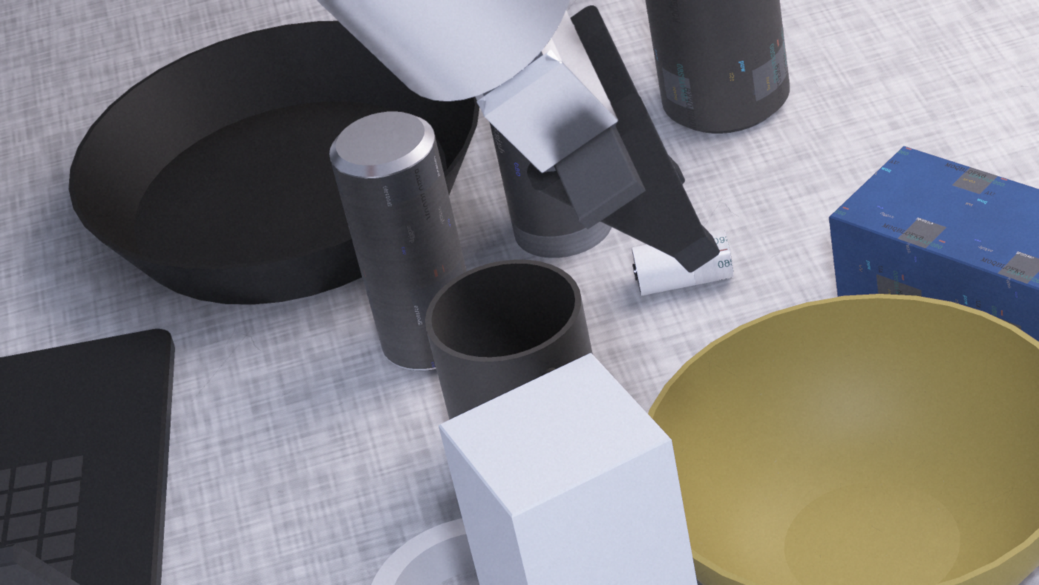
If I'm looking through this camera, how far away is the pan at column 246, row 162?
1. 820 mm
2. 1408 mm
3. 278 mm
4. 478 mm
2. 1408 mm
Please compute the straight-line distance between the pan at column 246, row 162 and the point at column 248, row 177.
1. 15 mm
2. 32 mm
1. 15 mm
what depth is the battery at column 672, row 275 at
1. 1744 mm
2. 621 mm
3. 876 mm
4. 1236 mm
4. 1236 mm
